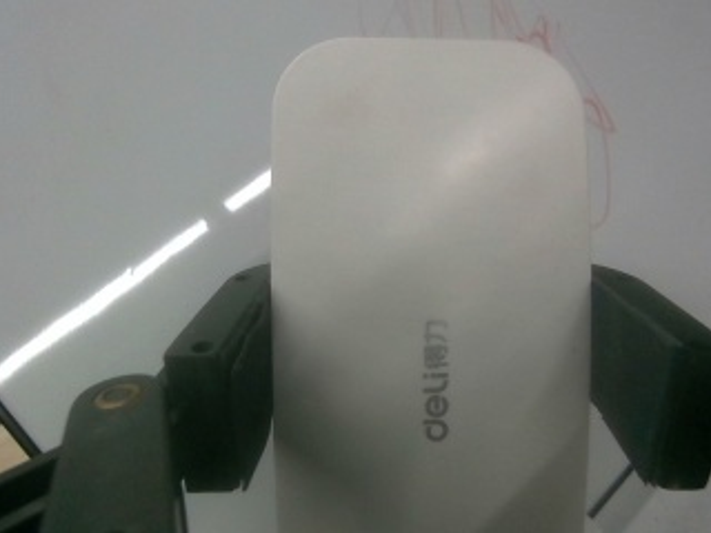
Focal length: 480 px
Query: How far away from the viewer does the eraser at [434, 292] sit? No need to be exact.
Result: I'd say 88 millimeters.
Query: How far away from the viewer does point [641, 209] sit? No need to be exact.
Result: I'd say 202 millimeters.
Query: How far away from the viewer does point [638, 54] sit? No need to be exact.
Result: I'd say 219 millimeters.
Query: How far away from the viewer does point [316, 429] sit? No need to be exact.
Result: I'd say 89 millimeters.
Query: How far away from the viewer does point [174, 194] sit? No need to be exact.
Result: I'd say 160 millimeters.
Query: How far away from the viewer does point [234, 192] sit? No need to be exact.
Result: I'd say 164 millimeters.
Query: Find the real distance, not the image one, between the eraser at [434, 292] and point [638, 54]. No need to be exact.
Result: They're about 205 millimeters apart.
